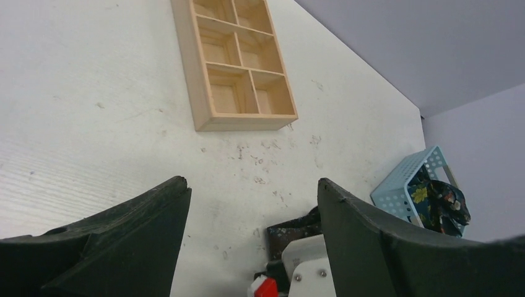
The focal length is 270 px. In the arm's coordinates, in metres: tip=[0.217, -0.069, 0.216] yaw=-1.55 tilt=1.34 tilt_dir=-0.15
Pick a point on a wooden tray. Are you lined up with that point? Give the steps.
Wooden tray: pixel (241, 100)
Going straight down, the gripper lands at: (146, 222)
Gap right in the image ≈ 0.106 m
Gap up in the image ≈ 0.198 m
Image right, in the arm's axes = (cos(yaw), sin(yaw)) = (cos(-1.55), sin(-1.55)) = (0.021, -1.000)
Image up, in the arm's axes = (-sin(yaw), cos(yaw)) = (1.000, 0.021)
Move = gap right * image right + gap up * image up = 0.106 * (0.021, -1.000) + 0.198 * (1.000, 0.021) = (0.200, -0.102) m
Goal = tip + move = (0.217, -0.069) + (0.200, -0.102) = (0.417, -0.171) m
Length of the move = sqrt(0.200^2 + (-0.102)^2) = 0.225 m
Lined up (within 0.02 m)? 0.225 >= 0.02, so no
